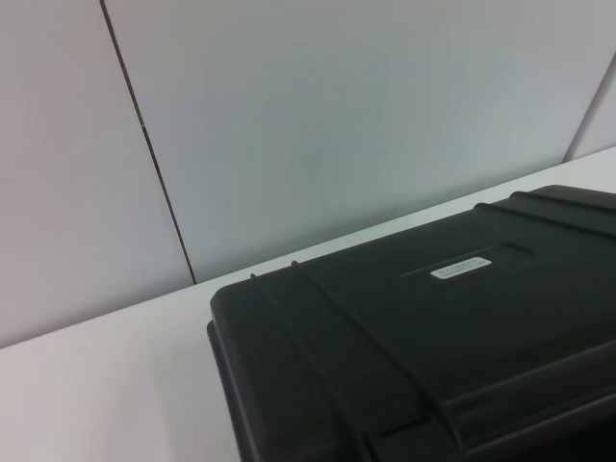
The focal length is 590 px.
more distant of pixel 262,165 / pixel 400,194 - pixel 400,194
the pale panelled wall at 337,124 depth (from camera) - 44 cm
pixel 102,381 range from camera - 42 cm
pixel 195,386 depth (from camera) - 41 cm
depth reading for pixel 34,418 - 40 cm
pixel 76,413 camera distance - 40 cm
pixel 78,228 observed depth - 41 cm
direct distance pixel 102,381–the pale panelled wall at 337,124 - 25 cm
